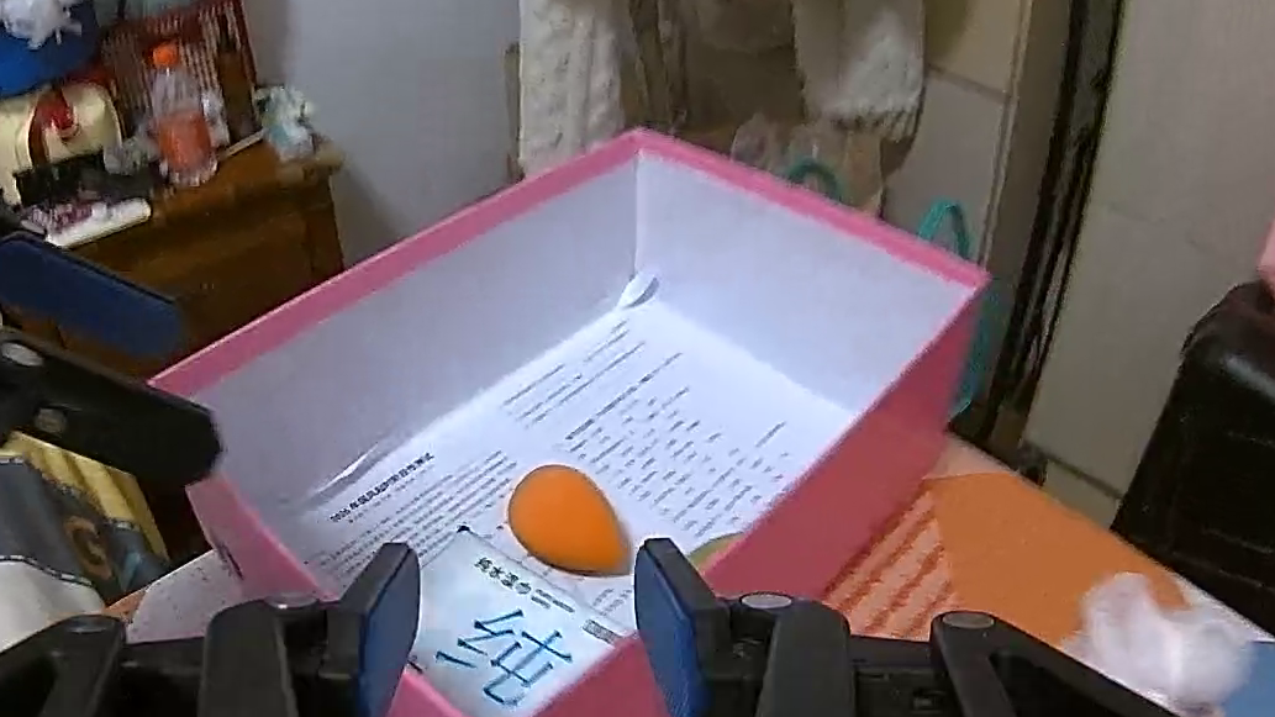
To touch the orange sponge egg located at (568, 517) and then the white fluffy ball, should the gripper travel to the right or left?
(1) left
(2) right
2
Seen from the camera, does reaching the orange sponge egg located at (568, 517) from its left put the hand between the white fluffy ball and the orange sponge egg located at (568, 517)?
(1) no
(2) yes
1
